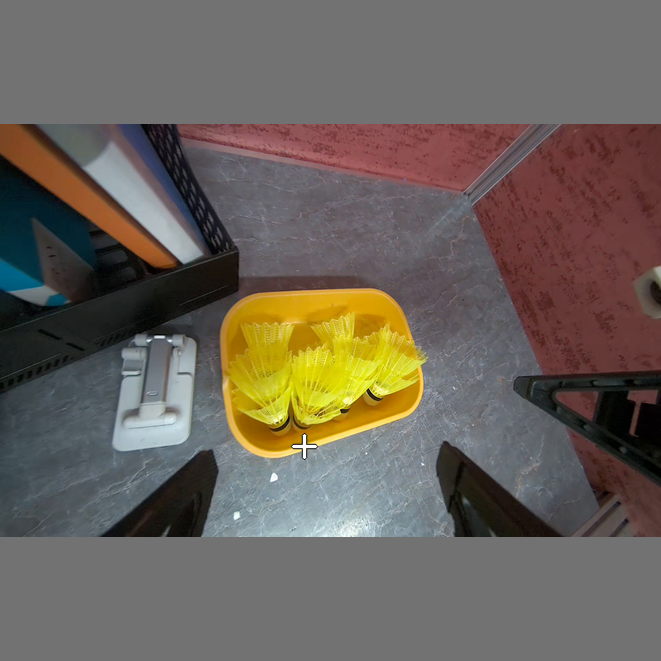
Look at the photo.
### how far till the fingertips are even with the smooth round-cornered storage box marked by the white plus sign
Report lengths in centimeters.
9.6

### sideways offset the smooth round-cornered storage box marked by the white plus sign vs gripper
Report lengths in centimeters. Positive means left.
2.3

